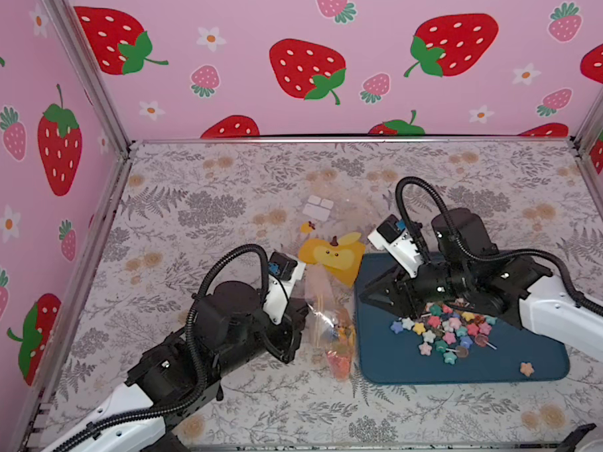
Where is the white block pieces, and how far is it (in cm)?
(316, 207), 106.9 cm
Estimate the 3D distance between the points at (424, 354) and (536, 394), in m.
0.202
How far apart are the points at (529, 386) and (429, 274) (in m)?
0.339
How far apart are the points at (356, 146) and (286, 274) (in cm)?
64.6
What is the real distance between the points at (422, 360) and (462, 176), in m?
0.484
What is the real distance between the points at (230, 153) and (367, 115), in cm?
36.2
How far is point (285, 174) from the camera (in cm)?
118.3
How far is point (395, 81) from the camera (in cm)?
116.2
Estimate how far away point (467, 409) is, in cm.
83.6
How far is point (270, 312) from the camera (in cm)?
65.9
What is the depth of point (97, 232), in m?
1.124
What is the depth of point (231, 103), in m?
1.206
